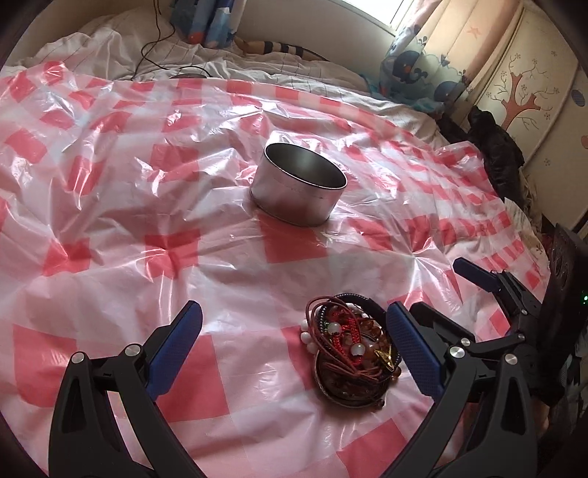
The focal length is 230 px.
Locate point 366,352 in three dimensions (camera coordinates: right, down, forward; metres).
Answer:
(0.054, 0.082, 0.145)

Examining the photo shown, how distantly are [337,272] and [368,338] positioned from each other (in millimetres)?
69

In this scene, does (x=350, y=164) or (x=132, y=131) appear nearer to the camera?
(x=132, y=131)

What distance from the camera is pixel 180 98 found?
33.2 cm

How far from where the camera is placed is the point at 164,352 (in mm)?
68

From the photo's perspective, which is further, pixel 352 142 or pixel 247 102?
pixel 352 142

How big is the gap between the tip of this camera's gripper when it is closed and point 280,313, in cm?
4.9

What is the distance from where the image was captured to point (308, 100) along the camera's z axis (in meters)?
0.47

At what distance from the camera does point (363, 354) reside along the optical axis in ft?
0.47

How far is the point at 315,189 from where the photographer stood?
207 millimetres

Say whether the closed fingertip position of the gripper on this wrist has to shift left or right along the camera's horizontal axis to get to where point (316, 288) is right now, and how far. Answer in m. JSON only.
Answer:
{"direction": "right", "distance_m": 0.021}

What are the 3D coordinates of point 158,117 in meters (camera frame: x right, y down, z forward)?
(-0.194, -0.179, 0.253)

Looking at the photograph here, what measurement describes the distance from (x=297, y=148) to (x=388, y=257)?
0.564 ft

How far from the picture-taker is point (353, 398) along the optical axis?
0.14 m

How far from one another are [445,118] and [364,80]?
1.695 feet

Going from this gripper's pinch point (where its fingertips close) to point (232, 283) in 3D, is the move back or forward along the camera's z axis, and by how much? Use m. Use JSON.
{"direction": "forward", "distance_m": 0.037}

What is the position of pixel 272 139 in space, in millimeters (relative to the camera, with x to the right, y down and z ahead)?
(-30, -155, 324)

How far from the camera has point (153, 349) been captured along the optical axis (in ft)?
0.22

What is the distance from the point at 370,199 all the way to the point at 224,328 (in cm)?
25.5

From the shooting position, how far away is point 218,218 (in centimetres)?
20.4

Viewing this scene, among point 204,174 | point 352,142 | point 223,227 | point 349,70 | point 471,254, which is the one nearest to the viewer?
point 223,227

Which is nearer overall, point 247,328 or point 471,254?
point 247,328

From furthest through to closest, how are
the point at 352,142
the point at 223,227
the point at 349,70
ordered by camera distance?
the point at 349,70 > the point at 352,142 > the point at 223,227

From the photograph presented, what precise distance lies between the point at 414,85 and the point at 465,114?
2.062 ft

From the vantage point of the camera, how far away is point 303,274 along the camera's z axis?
0.20 m

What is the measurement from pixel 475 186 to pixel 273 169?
0.81 metres

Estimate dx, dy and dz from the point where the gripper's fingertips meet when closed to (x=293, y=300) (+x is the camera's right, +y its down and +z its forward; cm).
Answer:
(0.2, 1.5, 5.3)
